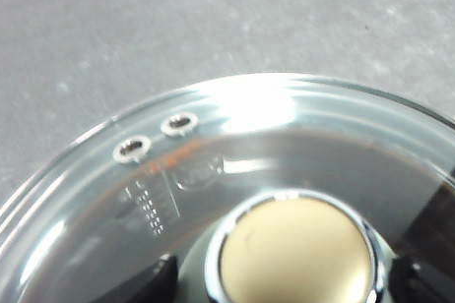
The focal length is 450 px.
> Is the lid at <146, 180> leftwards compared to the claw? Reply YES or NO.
YES
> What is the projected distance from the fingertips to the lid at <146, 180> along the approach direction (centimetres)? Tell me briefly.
Around 7.3cm to go.
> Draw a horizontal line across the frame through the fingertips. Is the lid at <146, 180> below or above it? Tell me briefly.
In the frame, the lid at <146, 180> is above the fingertips.
